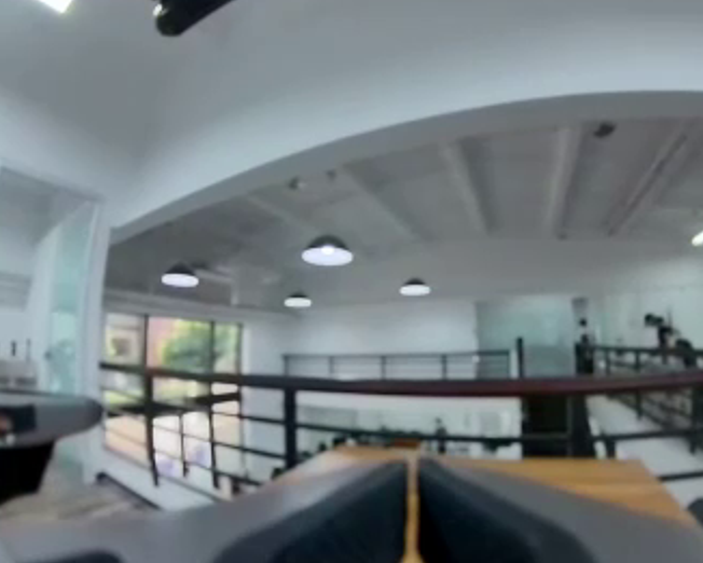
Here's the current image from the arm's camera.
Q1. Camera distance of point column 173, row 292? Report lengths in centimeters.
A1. Somewhere near 618.8 centimeters.

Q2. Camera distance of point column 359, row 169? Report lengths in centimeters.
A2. Somewhere near 448.9 centimeters.

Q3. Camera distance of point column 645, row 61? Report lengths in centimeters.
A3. Somewhere near 92.9 centimeters.

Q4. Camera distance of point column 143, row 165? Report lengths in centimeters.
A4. Somewhere near 274.5 centimeters.

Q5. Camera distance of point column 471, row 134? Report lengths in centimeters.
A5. Somewhere near 143.8 centimeters.

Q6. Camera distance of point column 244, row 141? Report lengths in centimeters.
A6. Somewhere near 198.7 centimeters.

